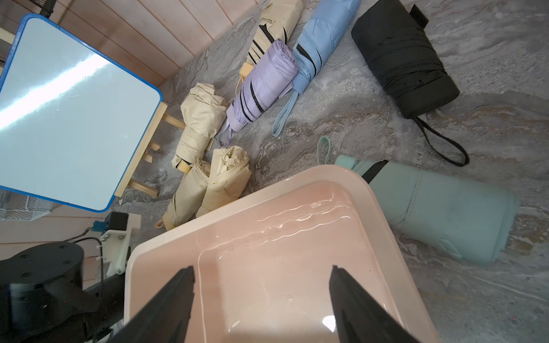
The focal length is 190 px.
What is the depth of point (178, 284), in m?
0.080
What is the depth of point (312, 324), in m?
0.247
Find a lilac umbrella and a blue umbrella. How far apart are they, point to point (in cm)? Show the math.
Lilac umbrella: pixel (273, 73), depth ≈ 30.0 cm
Blue umbrella: pixel (326, 25), depth ≈ 29.0 cm
Offset in the image plane ≈ 10.2 cm
Depth offset = 30.0 − 29.0 = 1.0 cm
Total distance = √(offset in the image plane² + depth offset²) = √(10.2² + 1.0²) = 10.2 cm
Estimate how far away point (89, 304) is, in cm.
22.5
